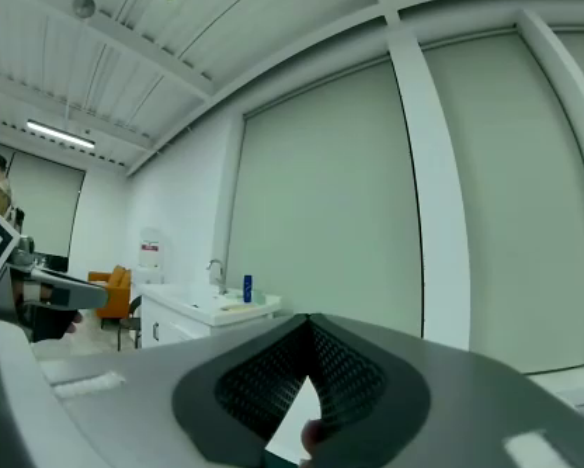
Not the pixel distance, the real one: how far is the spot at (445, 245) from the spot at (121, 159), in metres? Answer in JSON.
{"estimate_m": 5.4}
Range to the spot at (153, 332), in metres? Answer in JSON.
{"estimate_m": 1.3}
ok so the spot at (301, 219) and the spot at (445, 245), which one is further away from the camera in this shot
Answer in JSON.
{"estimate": "spot at (301, 219)"}
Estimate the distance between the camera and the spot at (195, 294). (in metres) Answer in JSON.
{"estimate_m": 1.4}
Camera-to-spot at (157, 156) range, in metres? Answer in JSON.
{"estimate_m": 3.2}
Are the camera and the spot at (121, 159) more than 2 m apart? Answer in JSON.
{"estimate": true}
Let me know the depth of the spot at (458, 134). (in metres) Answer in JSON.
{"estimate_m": 0.9}
